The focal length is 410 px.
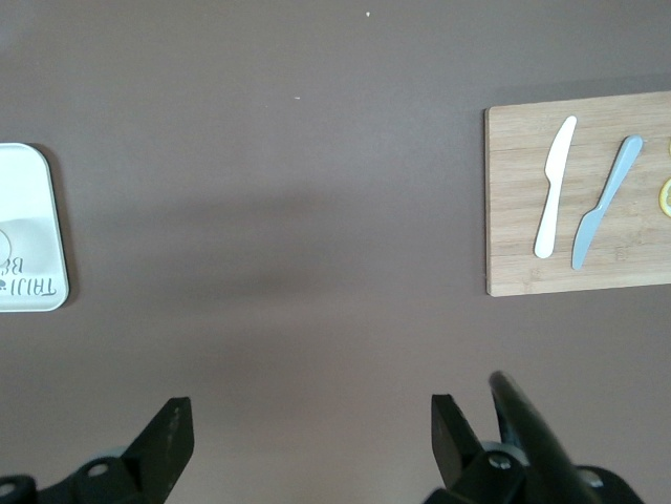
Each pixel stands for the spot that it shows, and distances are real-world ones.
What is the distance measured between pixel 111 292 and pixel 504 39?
597mm

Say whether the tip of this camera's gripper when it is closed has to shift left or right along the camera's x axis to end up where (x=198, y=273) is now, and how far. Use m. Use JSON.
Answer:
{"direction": "left", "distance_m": 0.176}

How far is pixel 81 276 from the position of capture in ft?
1.791

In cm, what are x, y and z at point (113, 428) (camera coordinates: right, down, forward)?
(-33.1, 25.8, 59.3)

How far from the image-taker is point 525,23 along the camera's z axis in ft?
1.558

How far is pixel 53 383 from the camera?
579mm

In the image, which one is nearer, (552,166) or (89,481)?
(89,481)

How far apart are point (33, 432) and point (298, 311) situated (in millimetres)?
441

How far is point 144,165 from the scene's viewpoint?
51.4cm

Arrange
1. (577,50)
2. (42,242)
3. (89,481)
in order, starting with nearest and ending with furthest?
(89,481) → (577,50) → (42,242)

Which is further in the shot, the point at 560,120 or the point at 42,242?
the point at 42,242

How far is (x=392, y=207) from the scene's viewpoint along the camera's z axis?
521mm

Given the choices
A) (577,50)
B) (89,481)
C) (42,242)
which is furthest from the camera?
(42,242)

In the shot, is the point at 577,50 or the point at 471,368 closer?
the point at 577,50

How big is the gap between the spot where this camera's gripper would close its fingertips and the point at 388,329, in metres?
0.401

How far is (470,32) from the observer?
1.567 feet

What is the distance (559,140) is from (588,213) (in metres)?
0.100

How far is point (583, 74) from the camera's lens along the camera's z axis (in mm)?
485

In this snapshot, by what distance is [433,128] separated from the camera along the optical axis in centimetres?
50.1

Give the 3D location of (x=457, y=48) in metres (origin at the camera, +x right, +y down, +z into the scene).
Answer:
(0.143, -0.245, 0.481)

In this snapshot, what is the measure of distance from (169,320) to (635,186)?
0.630m

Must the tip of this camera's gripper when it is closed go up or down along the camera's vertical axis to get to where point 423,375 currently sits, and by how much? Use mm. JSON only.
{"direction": "down", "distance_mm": 111}

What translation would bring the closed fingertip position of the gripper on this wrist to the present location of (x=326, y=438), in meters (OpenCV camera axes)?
(-0.006, 0.210, 0.427)

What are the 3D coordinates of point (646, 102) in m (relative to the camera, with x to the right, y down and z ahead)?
(0.367, -0.180, 0.479)

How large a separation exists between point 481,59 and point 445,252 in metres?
0.239

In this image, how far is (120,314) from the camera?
0.556 metres

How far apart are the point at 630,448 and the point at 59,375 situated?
2.739 feet
